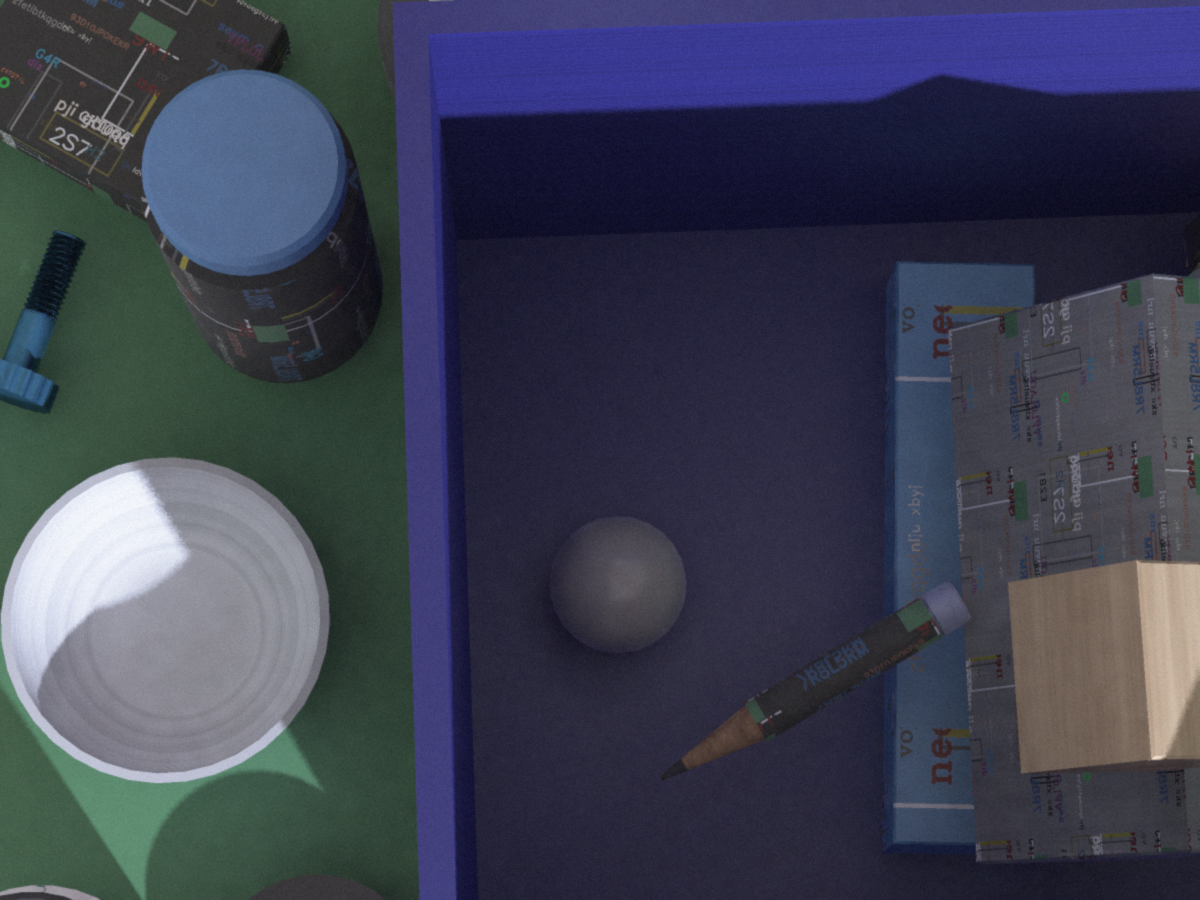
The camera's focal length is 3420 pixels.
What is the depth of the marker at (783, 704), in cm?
102.2
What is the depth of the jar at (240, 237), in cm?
97.7
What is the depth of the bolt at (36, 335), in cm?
111.5
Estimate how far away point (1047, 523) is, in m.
0.997
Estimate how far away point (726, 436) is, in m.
1.106
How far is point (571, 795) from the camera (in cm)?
108.4
